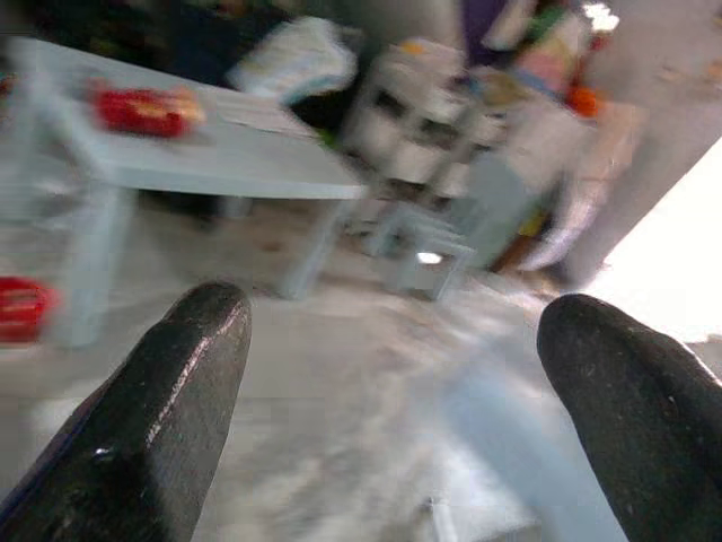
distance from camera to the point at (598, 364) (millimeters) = 81
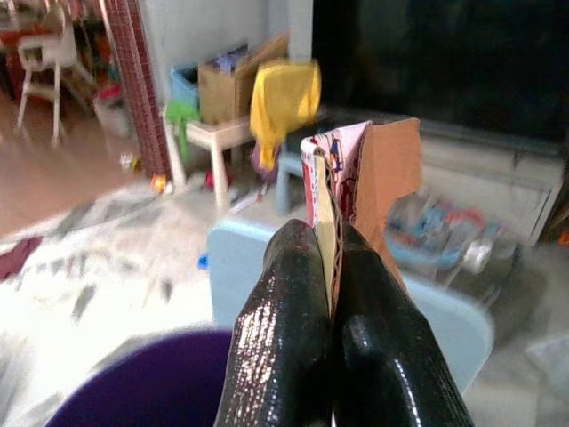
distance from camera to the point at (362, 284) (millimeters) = 66
